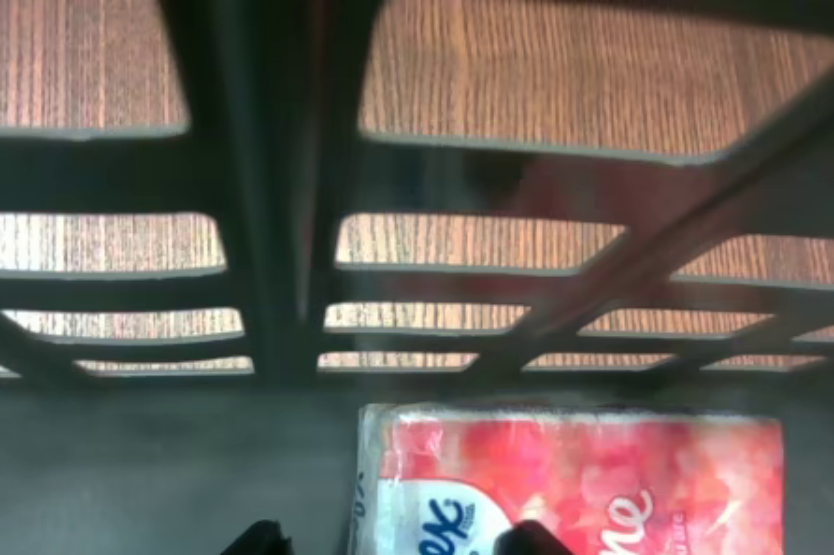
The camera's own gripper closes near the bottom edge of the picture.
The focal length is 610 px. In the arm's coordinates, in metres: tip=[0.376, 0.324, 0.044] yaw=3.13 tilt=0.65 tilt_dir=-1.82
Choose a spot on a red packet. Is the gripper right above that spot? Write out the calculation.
Red packet: pixel (651, 486)
Where the gripper would land: (395, 552)
Error right in the image ≈ 0.043 m
Error up in the image ≈ 0.010 m
Image right, in the arm's axes = (cos(yaw), sin(yaw)) = (cos(3.13), sin(3.13)) = (-1.000, 0.012)
Image up, in the arm's axes = (-sin(yaw), cos(yaw)) = (-0.012, -1.000)
Move = error right × image right + error up × image up = 0.043 × (-1.000, 0.012) + 0.010 × (-0.012, -1.000) = (-0.043, -0.009) m
New position = tip + move = (0.376, 0.324) + (-0.043, -0.009) = (0.333, 0.315) m
Distance to move = √((-0.043)² + (-0.009)²) = 0.044 m
Lined up (within 0.02 m)? 0.044 ≥ 0.02, so no
